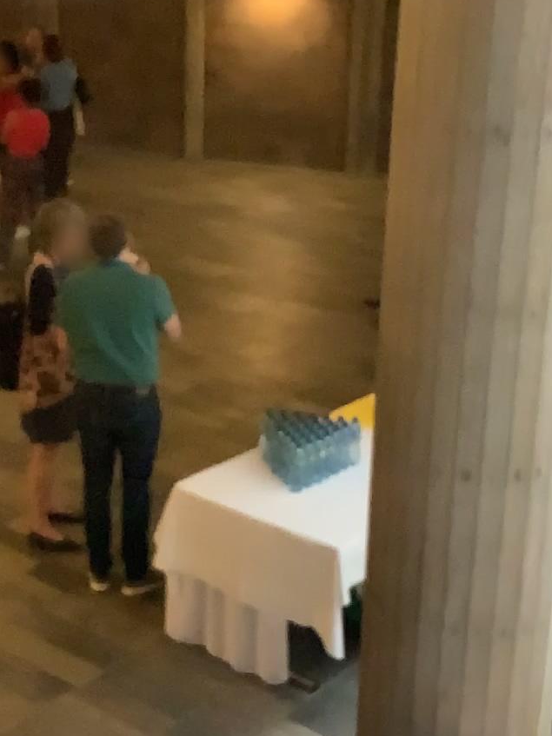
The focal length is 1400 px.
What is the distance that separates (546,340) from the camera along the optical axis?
3.37 m

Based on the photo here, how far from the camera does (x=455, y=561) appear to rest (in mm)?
3569

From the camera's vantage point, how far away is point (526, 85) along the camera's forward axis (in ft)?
10.4

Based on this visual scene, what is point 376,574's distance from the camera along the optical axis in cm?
366

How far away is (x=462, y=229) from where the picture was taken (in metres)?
3.27
